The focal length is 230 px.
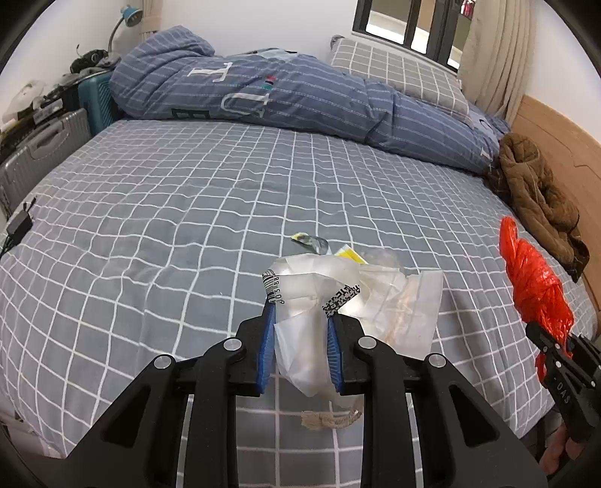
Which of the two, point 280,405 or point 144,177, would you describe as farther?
point 144,177

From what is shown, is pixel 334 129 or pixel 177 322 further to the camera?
pixel 334 129

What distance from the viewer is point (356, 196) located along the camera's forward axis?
428 mm

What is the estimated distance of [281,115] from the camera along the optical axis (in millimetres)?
623

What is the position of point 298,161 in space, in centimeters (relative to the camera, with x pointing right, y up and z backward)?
(0.1, 19.9, -51.1)

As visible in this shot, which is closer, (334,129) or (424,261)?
(424,261)

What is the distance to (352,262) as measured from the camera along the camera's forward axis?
13.4 centimetres

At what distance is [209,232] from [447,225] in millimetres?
457

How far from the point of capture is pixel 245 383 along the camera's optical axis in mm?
61

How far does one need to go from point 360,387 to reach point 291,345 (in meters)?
0.046

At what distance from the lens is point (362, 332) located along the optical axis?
87 millimetres

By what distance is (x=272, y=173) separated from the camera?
44.3 centimetres

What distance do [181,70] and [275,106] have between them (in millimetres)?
408

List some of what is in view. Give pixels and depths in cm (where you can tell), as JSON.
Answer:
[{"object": "grey checked bed", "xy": [188, 210], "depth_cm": 31.9}, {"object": "crumpled clear plastic bag", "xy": [304, 338]}]

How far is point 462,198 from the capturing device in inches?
22.05

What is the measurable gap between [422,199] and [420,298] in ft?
1.477

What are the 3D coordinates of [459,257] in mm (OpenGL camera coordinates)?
(292, -20, -345)

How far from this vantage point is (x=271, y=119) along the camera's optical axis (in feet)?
2.097
